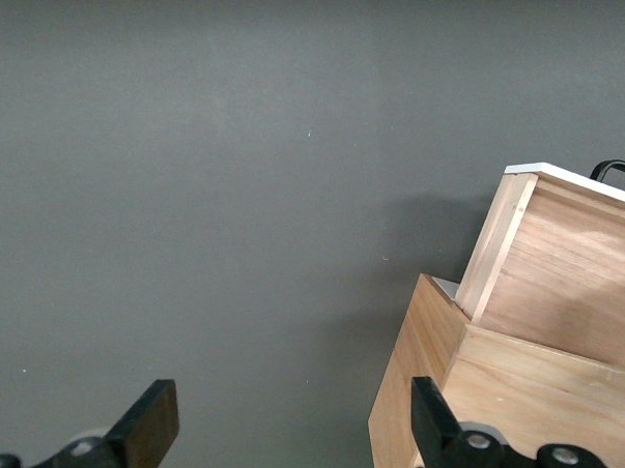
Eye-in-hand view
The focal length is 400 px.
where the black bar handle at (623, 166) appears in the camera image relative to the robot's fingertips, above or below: above
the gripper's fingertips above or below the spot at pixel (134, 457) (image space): above
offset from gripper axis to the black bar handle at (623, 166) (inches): right by 12.5, then up by 5.1
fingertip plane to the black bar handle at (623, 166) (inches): 9.9
